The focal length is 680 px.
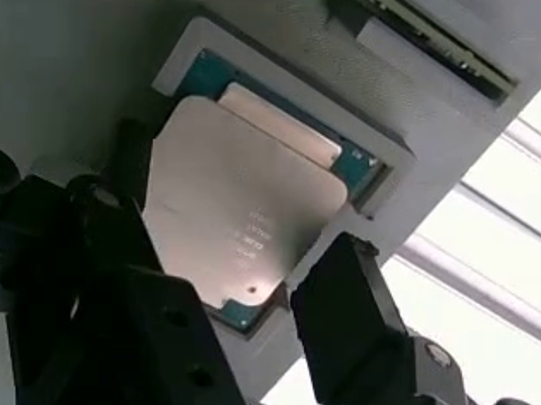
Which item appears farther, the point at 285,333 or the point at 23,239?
the point at 285,333

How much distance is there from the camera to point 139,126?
0.147 meters

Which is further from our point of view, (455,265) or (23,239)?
(455,265)

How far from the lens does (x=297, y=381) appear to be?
0.652ft

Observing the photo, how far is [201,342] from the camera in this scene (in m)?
0.084

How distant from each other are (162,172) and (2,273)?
0.050 metres

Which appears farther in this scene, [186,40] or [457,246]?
[457,246]

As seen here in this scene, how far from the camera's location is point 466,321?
0.196 meters

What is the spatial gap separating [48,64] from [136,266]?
2.80 inches

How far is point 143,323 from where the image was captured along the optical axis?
0.265 ft

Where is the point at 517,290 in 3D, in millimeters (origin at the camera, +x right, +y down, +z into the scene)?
(67, 25, 193)

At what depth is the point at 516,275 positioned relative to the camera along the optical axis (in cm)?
19.1

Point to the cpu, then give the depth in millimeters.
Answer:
(248,189), 148 millimeters

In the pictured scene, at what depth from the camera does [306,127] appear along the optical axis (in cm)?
14.6

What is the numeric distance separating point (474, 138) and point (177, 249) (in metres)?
0.073

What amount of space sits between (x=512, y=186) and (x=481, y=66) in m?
0.057

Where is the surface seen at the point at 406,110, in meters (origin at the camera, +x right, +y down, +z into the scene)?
(0.030, -0.020, 0.159)

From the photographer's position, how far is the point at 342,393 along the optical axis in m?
0.126
